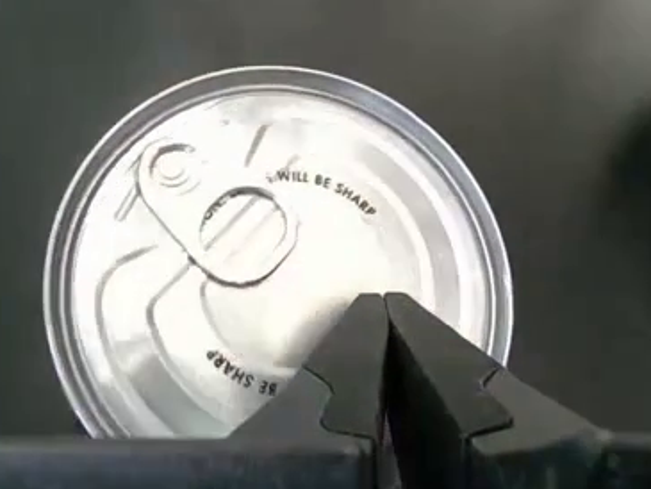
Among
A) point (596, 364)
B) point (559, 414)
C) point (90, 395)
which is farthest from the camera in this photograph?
point (596, 364)

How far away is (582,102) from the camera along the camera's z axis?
146 millimetres

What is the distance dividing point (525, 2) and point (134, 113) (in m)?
0.105

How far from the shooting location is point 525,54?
0.477 feet

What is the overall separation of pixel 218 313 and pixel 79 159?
4.2cm

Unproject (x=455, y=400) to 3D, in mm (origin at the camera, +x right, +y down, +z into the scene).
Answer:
(15, 18, 66)

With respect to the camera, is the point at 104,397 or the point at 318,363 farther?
the point at 104,397

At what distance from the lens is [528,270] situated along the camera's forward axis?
131 mm

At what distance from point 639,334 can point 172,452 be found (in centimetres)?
12.8

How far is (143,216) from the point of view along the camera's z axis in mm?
111

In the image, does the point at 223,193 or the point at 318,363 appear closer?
the point at 318,363

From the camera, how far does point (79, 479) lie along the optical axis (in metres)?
0.035

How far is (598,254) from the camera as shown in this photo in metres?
0.136

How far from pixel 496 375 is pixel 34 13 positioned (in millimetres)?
115

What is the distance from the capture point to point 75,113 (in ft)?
0.382

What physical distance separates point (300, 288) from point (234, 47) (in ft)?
0.186

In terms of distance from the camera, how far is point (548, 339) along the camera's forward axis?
12.8cm

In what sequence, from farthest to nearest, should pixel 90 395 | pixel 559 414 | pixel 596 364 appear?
pixel 596 364, pixel 90 395, pixel 559 414

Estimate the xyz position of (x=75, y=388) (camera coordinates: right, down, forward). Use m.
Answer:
(-0.044, 0.025, 0.103)

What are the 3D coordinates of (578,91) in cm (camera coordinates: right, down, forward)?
(6.5, -3.9, 14.6)

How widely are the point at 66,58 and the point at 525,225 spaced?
107 millimetres

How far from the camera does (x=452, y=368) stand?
7.4 cm

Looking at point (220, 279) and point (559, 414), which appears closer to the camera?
point (559, 414)
